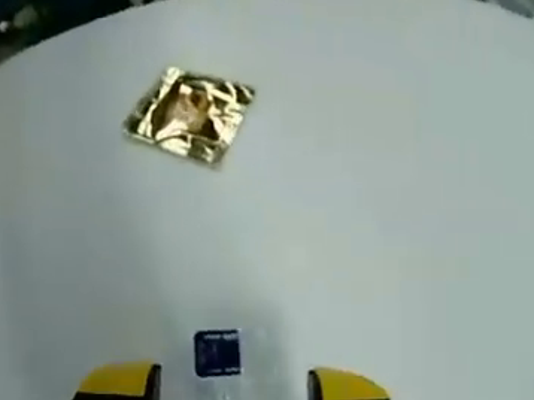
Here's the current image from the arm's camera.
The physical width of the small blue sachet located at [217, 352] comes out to 2cm.
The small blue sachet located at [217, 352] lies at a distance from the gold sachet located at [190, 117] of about 13cm.
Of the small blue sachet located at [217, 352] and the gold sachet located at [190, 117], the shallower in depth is the small blue sachet.
